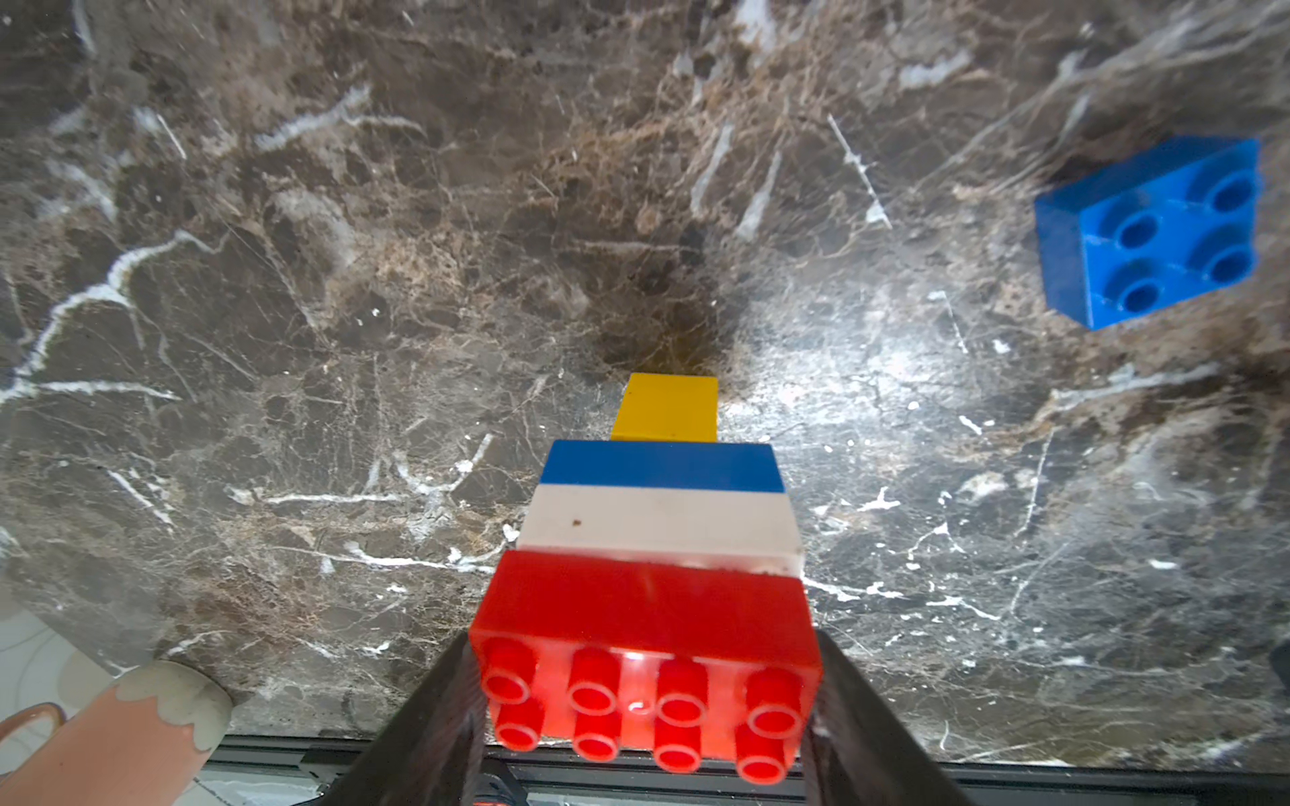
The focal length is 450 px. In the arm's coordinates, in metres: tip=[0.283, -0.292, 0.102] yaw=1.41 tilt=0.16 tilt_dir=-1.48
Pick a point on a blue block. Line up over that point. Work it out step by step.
Blue block: pixel (1149, 230)
Going straight down, the gripper lands at: (640, 661)
Error right in the picture ≈ 0.109 m
Error up in the picture ≈ 0.072 m
Picture right, in the arm's axes = (cos(yaw), sin(yaw)) = (cos(1.41), sin(1.41)) = (0.160, 0.987)
Picture up, in the arm's axes = (-sin(yaw), cos(yaw)) = (-0.987, 0.160)
Move = error right × picture right + error up × picture up = 0.109 × (0.160, 0.987) + 0.072 × (-0.987, 0.160) = (-0.054, 0.119) m
New position = tip + move = (0.283, -0.292) + (-0.054, 0.119) = (0.229, -0.173) m
Distance to move = √((-0.054)² + 0.119²) = 0.131 m
Lined up before the move (within 0.02 m)? 0.131 ≥ 0.02, so no
